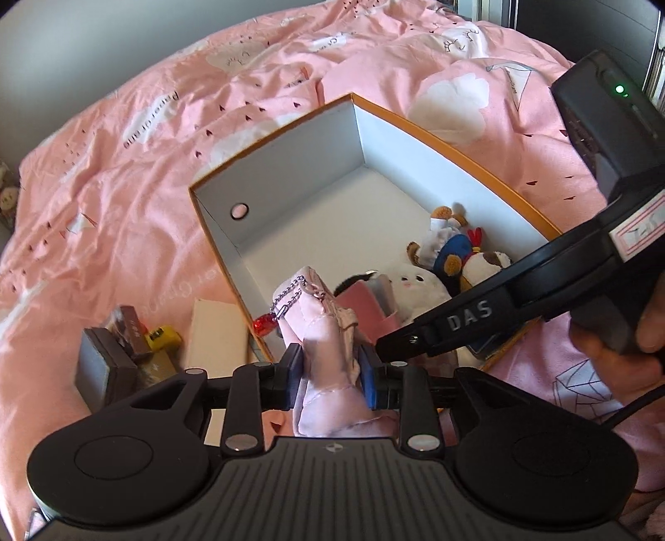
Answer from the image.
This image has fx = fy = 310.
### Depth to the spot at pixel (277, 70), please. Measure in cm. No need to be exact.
Looks like 57 centimetres.

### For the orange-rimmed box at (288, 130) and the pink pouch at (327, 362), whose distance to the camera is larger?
the orange-rimmed box

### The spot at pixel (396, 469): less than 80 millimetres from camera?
yes

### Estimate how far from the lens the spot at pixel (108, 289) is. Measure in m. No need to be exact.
Depth: 0.34 metres.

